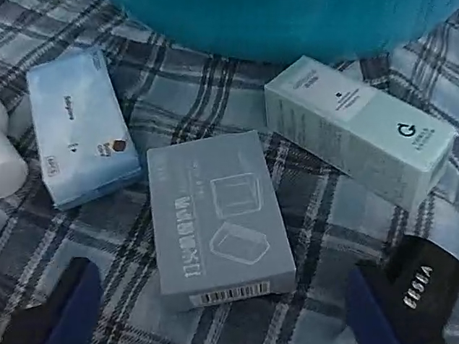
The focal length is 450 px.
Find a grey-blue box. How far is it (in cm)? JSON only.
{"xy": [217, 220], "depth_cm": 15.8}
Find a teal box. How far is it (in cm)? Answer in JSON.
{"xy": [358, 137], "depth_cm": 16.2}
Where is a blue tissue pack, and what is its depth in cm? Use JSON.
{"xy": [79, 126], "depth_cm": 18.9}
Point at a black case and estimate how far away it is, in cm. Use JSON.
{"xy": [426, 289], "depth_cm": 12.9}
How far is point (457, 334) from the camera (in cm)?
14.4
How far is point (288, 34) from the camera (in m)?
0.19
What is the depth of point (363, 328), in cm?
9.7
